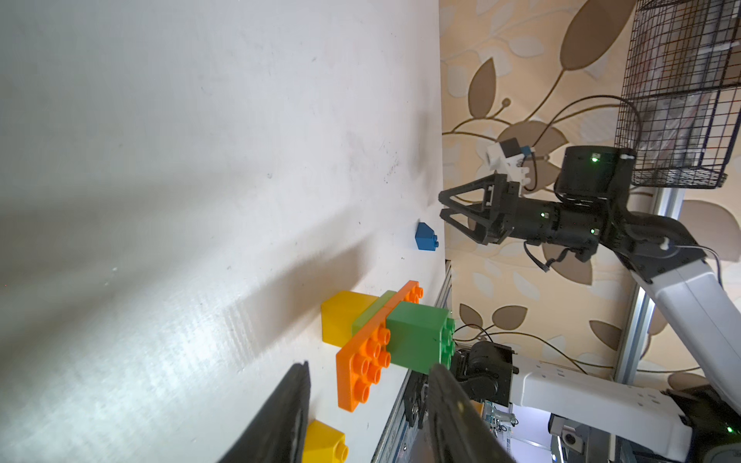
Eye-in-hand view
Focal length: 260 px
How broad is the green brick located at <420, 346>, in mm? 41
Ranking the long orange lego plate and the green brick located at <420, 346> by distance from the camera, which comes out farther? green brick
